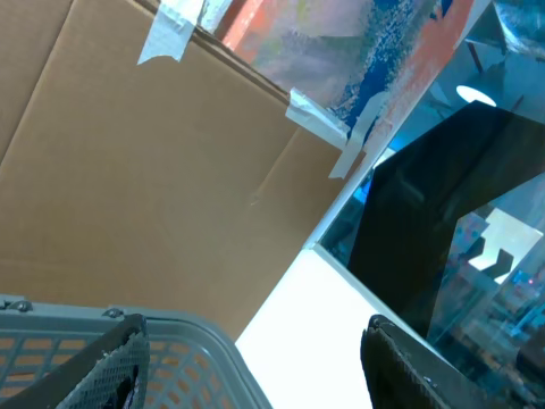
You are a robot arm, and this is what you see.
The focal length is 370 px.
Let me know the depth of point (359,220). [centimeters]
That's 81.4 centimeters.
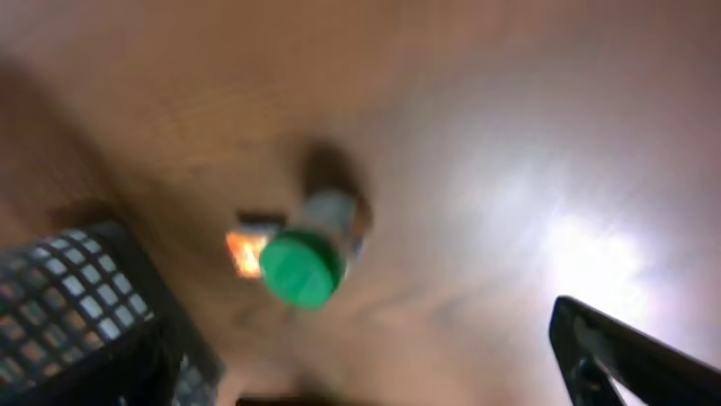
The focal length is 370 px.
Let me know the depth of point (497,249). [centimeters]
That's 29.4 centimeters.
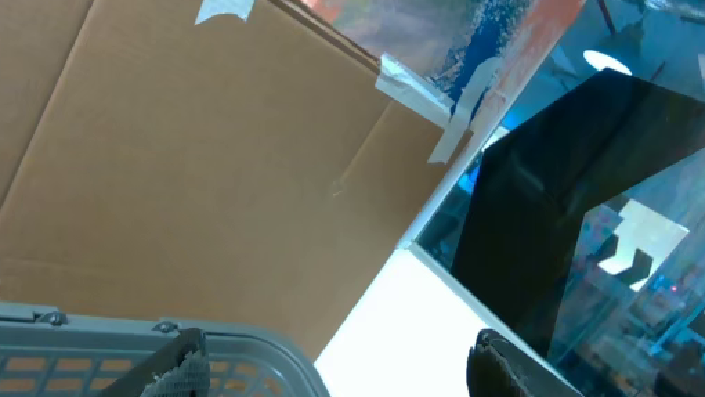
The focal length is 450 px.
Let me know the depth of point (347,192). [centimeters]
That's 69.0 centimeters.
